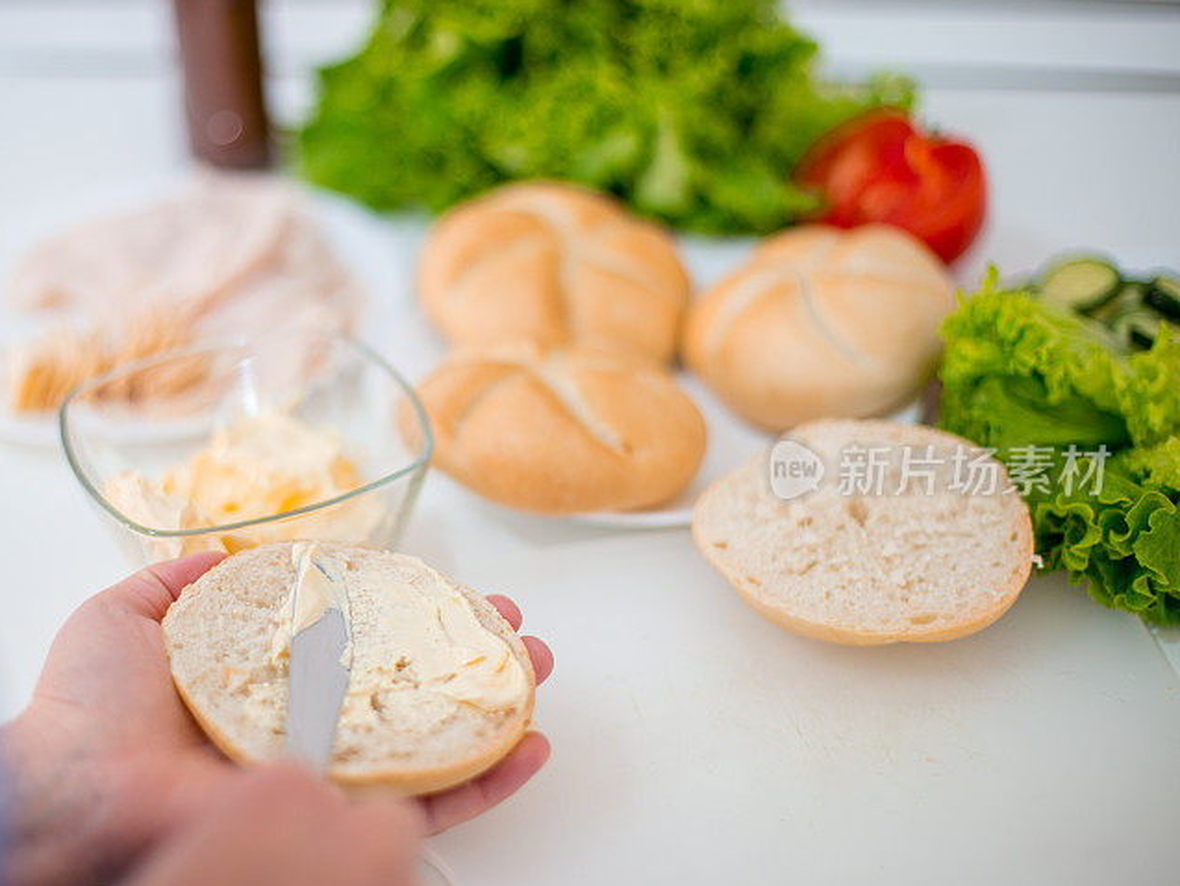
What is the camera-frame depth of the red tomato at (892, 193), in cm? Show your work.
Edge pixels: (801, 162), (985, 224)
Physical size parallel to the image plane ≈ 8.4 cm
Apparent size = √((985 − 801)² + (224 − 162)²) = 194 px
Focal length ≈ 1600 px
Depth = focal length × physical size ÷ apparent size = 1600 × 8.4 ÷ 194 = 69.3 cm
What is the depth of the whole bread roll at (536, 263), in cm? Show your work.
Edge pixels: (416, 260), (692, 287)
Physical size parallel to the image plane ≈ 11.3 cm
Apparent size = √((692 − 416)² + (287 − 260)²) = 277 px
Depth = focal length × physical size ÷ apparent size = 1600 × 11.3 ÷ 277 = 65.3 cm
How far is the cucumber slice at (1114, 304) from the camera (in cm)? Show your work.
Edge pixels: (1102, 324), (1142, 286)
Physical size parallel to the image plane ≈ 2.0 cm
Apparent size = √((1142 − 1102)² + (324 − 286)²) = 55 px
Depth = focal length × physical size ÷ apparent size = 1600 × 2.0 ÷ 55 = 58.2 cm
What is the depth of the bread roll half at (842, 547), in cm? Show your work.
Edge pixels: (692, 532), (1033, 532)
Physical size parallel to the image plane ≈ 11.1 cm
Apparent size = 1033 − 692 = 341 px
Depth = focal length × physical size ÷ apparent size = 1600 × 11.1 ÷ 341 = 52.1 cm
